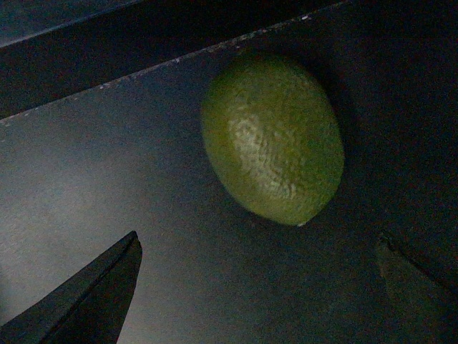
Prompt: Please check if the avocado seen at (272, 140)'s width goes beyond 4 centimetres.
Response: yep

